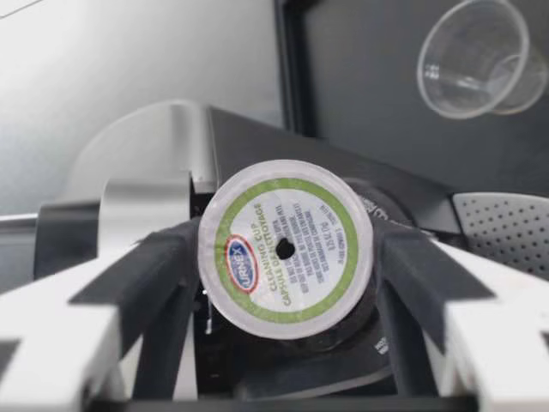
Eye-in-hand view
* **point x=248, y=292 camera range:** 5 in.
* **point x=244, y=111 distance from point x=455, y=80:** 12 in.
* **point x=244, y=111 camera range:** 27 in.
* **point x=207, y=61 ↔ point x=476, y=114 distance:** 16 in.
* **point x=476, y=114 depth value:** 16 in.
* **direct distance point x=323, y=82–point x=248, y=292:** 22 in.
